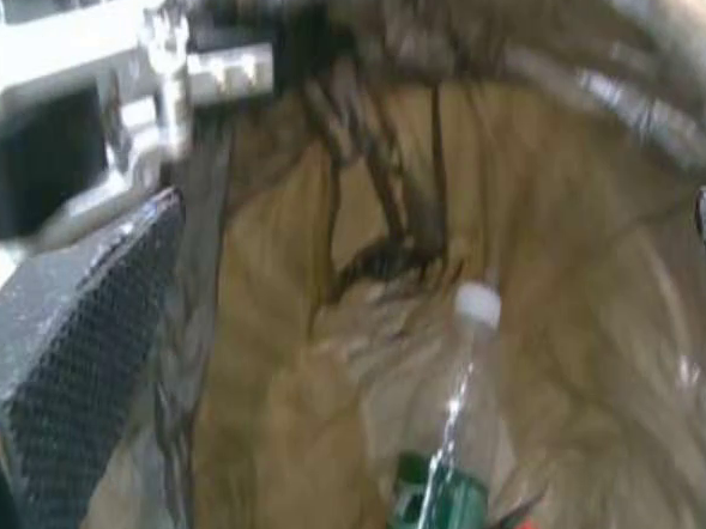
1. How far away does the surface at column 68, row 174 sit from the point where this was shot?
Roughly 5.9 in.
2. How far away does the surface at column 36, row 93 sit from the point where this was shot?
Roughly 5.4 in.
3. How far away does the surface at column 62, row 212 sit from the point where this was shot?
Roughly 6.1 in.
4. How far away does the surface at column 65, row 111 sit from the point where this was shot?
Roughly 5.6 in.
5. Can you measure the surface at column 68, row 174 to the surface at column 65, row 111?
Roughly 0.5 in in a straight line.
